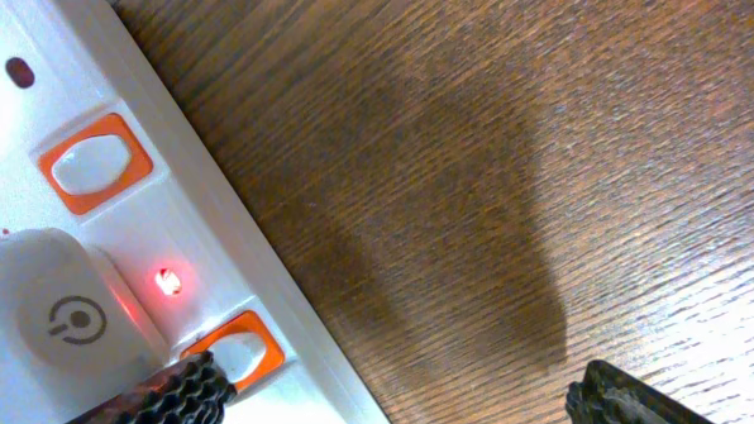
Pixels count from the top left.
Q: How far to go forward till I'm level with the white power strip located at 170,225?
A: About 0.5 in.
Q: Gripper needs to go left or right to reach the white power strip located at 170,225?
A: The answer is left.
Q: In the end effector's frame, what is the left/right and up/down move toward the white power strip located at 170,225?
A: Move 2.1 in to the left and 1.3 in up.
